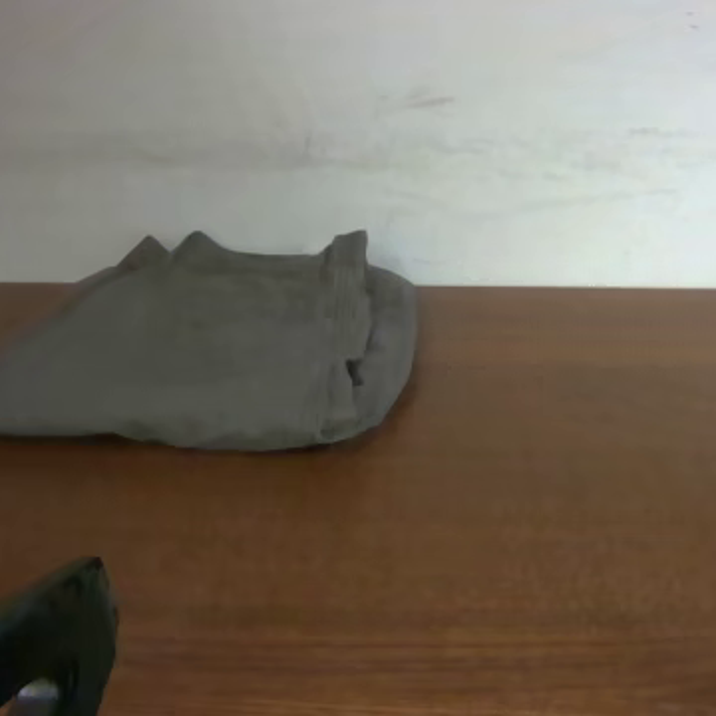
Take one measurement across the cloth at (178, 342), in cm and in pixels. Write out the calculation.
True size: about 30.4 cm
Endpoints: (16, 342), (414, 342)
Apparent size = 414 - 16 = 398 px
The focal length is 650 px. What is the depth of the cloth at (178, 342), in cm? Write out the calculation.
Depth = focal length * true size / apparent size = 650 * 30.4 / 398 = 49.6 cm
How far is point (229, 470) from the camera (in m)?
0.39
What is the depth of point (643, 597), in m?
0.30
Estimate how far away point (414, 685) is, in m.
0.27
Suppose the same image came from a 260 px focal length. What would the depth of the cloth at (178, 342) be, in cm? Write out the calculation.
Depth = focal length * true size / apparent size = 260 * 30.4 / 398 = 19.9 cm
